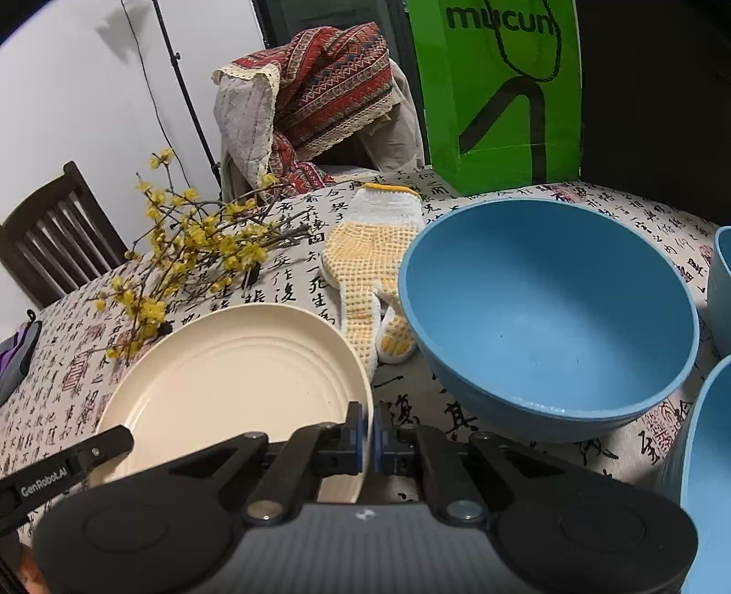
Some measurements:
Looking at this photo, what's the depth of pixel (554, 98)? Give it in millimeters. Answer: The depth is 267 mm.
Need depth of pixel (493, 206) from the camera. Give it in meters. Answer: 0.19 m, roughly.
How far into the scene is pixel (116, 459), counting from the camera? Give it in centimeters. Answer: Somewhere near 16 cm.
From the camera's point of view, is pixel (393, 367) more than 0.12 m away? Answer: yes
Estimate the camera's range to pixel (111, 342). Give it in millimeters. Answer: Its depth is about 299 mm.
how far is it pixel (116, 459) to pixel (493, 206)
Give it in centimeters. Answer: It's about 28 cm.
